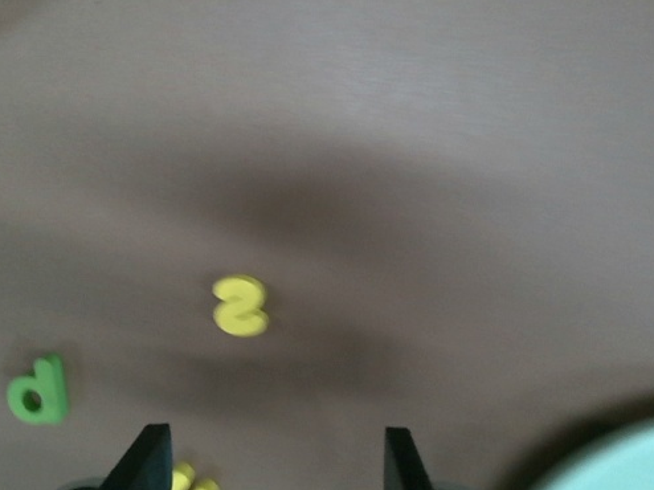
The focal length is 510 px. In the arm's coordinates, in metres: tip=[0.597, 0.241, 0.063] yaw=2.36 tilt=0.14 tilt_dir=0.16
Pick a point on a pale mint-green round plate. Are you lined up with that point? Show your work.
Pale mint-green round plate: pixel (650, 488)
Going straight down, the gripper lands at: (300, 366)
Gap right in the picture ≈ 0.152 m
Gap up in the picture ≈ -0.051 m
Picture right, in the arm's axes = (cos(yaw), sin(yaw)) = (cos(2.36), sin(2.36)) = (-0.710, 0.704)
Picture up, in the arm's axes = (-sin(yaw), cos(yaw)) = (-0.704, -0.710)
Move = gap right × picture right + gap up × picture up = 0.152 × (-0.710, 0.704) + (-0.051) × (-0.704, -0.710) = (-0.072, 0.143) m
New position = tip + move = (0.597, 0.241) + (-0.072, 0.143) = (0.525, 0.384) m
Distance to move = √((-0.072)² + 0.143²) = 0.160 m
Lined up (within 0.02 m)? 0.160 ≥ 0.02, so no
